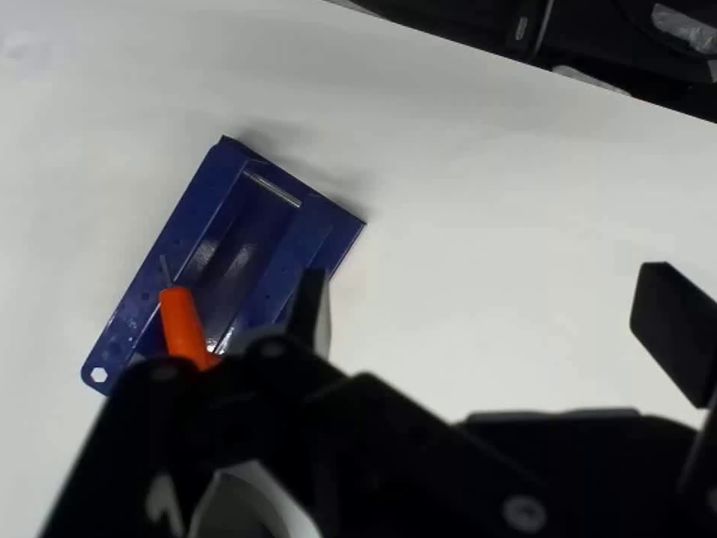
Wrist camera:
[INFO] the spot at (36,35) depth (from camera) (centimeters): 42.6
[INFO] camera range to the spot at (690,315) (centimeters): 12.4
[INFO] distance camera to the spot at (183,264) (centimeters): 37.6
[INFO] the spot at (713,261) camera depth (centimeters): 37.6
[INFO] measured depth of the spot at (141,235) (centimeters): 43.7
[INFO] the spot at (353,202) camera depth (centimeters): 40.6
